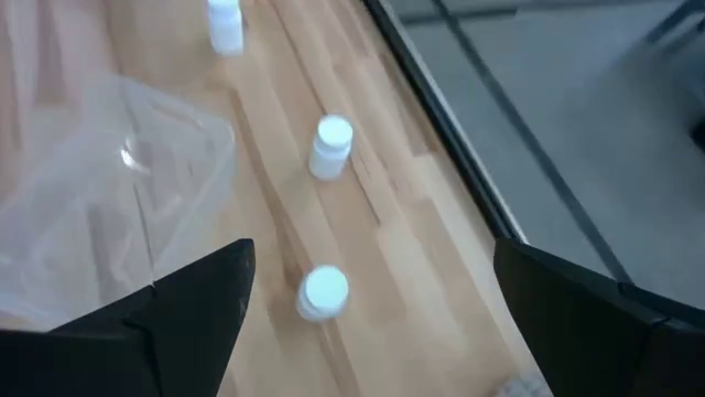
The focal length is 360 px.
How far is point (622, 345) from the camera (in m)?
0.07
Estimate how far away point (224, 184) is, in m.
0.39
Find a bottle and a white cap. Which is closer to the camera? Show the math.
Bottle: at (326, 160), depth ≈ 37.7 cm
White cap: at (326, 280), depth ≈ 29.6 cm
Comparison: 29.6 < 37.7
Answer: white cap
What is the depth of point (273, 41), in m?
0.49
